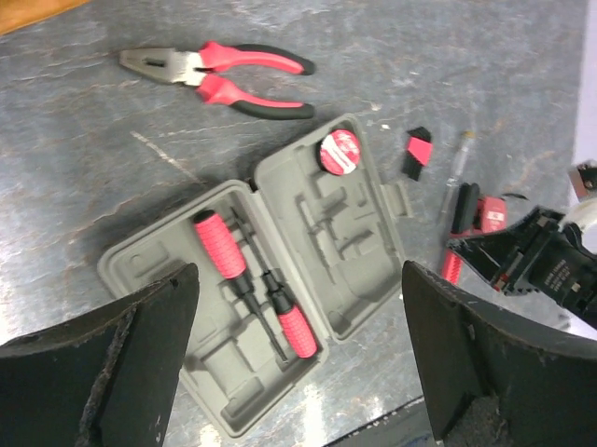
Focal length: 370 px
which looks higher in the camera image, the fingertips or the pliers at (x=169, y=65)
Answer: the pliers at (x=169, y=65)
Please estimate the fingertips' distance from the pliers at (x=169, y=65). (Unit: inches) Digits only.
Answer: 7.6
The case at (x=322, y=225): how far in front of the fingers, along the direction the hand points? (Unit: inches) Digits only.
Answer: 5.7
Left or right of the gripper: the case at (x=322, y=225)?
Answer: right
